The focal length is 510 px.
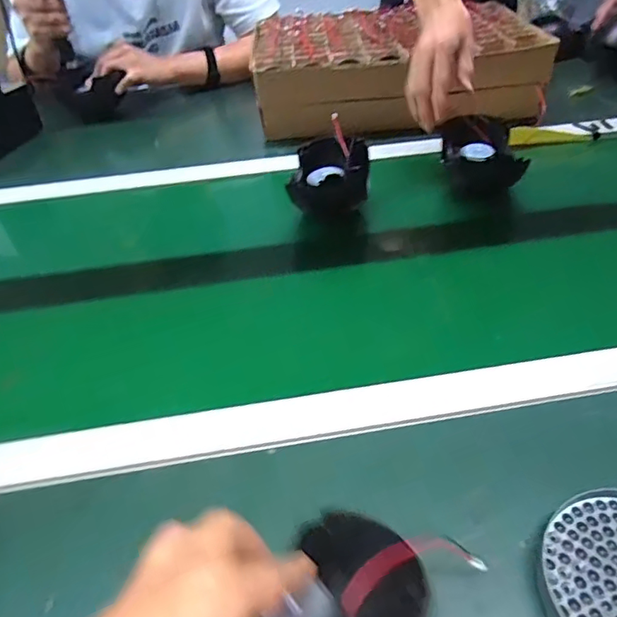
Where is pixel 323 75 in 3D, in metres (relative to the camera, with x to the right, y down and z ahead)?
(0.022, -0.329, 0.722)

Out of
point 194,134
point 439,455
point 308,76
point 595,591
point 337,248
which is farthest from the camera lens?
point 194,134

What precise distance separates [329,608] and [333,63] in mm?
679

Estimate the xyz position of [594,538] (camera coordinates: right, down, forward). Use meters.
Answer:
(0.185, 0.149, 0.325)

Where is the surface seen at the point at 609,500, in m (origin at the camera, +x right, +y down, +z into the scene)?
(0.205, 0.130, 0.340)

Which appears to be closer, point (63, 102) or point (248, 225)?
point (63, 102)

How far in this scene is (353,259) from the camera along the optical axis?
2.156 ft

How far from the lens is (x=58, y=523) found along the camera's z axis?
1.178 ft

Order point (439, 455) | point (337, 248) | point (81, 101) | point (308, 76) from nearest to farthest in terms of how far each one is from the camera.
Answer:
1. point (439, 455)
2. point (337, 248)
3. point (308, 76)
4. point (81, 101)

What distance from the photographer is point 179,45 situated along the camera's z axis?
101.8cm

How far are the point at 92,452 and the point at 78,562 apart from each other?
83 mm

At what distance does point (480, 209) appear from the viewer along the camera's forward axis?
25.96 inches

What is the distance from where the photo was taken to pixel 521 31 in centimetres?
77.4

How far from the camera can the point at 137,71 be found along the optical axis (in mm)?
871

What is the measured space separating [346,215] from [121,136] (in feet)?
1.837

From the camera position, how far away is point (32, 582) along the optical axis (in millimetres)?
338

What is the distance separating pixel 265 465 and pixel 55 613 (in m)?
0.159

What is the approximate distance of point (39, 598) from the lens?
33.3 cm

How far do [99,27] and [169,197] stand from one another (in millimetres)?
333

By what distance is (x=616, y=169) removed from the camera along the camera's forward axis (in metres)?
0.960

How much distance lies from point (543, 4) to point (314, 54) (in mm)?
1016

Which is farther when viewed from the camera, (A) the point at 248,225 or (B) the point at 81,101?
(A) the point at 248,225

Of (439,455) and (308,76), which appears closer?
(439,455)
